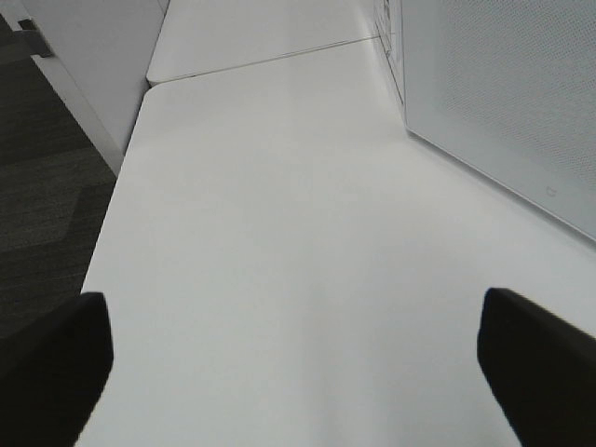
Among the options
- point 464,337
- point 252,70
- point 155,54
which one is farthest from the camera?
point 155,54

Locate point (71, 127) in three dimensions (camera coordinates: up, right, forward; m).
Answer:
(0.382, -1.128, 2.324)

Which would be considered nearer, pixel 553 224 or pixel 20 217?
pixel 553 224

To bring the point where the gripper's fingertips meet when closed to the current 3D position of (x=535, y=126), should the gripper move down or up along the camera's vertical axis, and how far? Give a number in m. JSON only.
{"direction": "up", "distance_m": 0.094}

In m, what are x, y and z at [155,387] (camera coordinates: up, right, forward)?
(-0.160, -0.122, 0.402)

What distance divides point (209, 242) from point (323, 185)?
141 millimetres

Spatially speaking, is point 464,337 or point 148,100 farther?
point 148,100

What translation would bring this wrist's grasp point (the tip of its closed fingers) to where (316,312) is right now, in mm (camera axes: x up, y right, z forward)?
(-67, 18, 295)

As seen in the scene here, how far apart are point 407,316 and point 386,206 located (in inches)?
5.02

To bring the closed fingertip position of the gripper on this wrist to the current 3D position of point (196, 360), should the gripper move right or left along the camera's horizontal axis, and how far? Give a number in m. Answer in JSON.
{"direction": "left", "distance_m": 0.088}

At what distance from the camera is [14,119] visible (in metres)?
2.506

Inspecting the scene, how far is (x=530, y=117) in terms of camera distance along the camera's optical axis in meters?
0.372

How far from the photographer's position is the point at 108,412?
39.6cm

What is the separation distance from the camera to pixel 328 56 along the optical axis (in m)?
0.699

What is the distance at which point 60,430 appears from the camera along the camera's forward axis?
9.7cm

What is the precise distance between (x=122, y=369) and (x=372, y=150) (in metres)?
0.347

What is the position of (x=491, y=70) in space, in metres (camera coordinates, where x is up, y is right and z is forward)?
(0.109, 0.160, 0.379)

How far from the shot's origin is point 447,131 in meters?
0.476

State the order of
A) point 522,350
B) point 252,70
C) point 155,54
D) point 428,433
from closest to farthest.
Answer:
point 522,350, point 428,433, point 252,70, point 155,54

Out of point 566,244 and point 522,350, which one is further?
point 566,244

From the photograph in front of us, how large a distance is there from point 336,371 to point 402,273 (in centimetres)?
10.8

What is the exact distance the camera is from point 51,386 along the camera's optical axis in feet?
0.308

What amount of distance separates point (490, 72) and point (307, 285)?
0.245 meters

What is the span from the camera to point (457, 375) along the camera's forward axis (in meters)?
0.353

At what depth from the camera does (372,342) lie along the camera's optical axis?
386 millimetres

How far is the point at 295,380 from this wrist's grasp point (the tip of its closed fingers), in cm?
28.2

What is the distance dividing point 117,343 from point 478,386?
32.0cm
